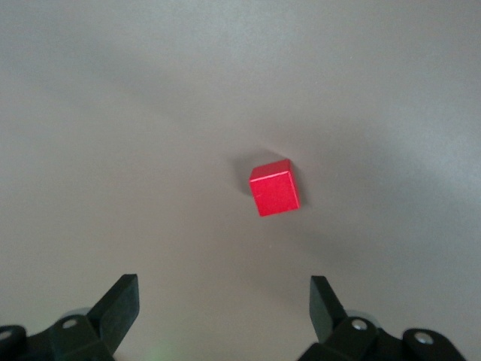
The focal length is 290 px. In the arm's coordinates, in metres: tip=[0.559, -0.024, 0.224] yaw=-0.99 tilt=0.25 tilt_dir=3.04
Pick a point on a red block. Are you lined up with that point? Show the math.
Red block: pixel (271, 180)
Where the gripper would land: (258, 194)
Error right in the picture ≈ 0.015 m
Error up in the picture ≈ 0.018 m
Picture right, in the arm's axes = (cos(yaw), sin(yaw)) = (cos(-0.99), sin(-0.99)) = (0.549, -0.836)
Picture up, in the arm's axes = (-sin(yaw), cos(yaw)) = (0.836, 0.549)
Move = error right · picture right + error up · picture up = 0.015 · (0.549, -0.836) + 0.018 · (0.836, 0.549) = (0.023, -0.003) m
New position = tip + move = (0.559, -0.024) + (0.023, -0.003) = (0.582, -0.027) m
Distance to move = √(0.023² + (-0.003)²) = 0.023 m
Lined up (within 0.02 m)? 0.023 ≥ 0.02, so no
